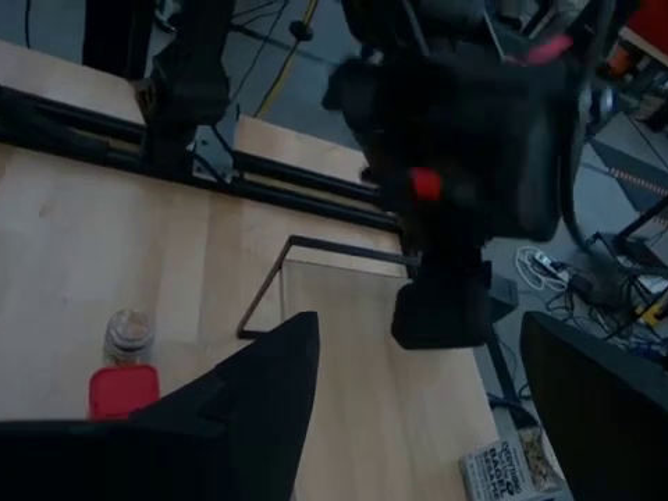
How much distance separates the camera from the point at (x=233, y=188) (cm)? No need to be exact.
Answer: 64 cm
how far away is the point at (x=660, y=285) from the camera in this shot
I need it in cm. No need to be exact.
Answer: 225 cm
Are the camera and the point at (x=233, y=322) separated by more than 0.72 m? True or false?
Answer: False
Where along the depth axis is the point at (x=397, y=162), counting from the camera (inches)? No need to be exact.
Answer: 10 in
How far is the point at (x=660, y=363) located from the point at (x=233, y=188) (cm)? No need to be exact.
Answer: 193 cm
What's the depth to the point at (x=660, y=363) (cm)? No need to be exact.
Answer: 174 cm
